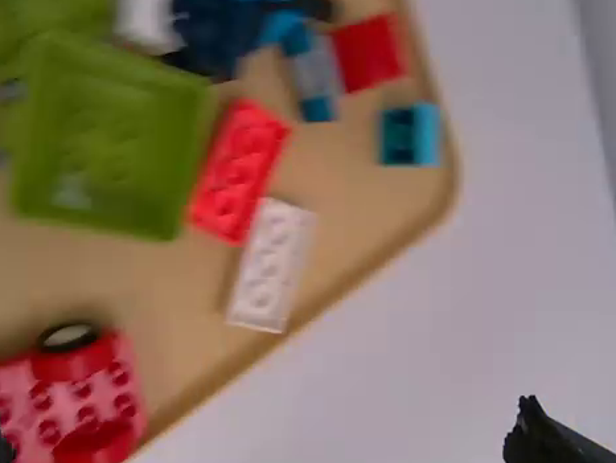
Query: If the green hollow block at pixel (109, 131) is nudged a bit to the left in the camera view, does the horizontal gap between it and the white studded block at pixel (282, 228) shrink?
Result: No
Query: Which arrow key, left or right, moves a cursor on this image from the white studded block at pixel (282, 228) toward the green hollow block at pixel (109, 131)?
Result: Left
